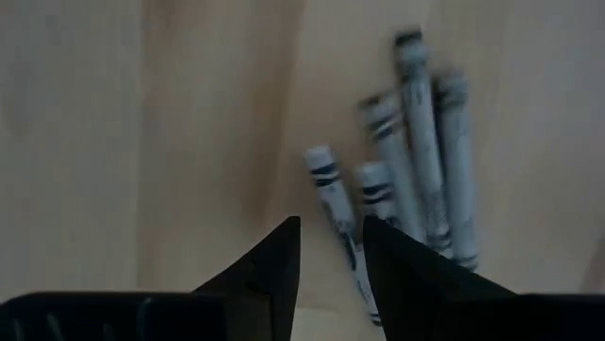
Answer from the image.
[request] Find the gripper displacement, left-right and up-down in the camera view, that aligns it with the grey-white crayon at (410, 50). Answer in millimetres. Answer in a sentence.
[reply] Shift 24 mm right and 58 mm up.
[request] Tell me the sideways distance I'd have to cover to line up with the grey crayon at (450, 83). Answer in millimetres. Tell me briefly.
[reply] Around 37 mm right.
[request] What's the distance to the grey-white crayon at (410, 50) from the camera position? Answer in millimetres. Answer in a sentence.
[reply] It's roughly 100 mm from the lens.
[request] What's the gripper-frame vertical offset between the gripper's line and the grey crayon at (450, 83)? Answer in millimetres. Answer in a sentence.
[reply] Shift 48 mm up to line up.
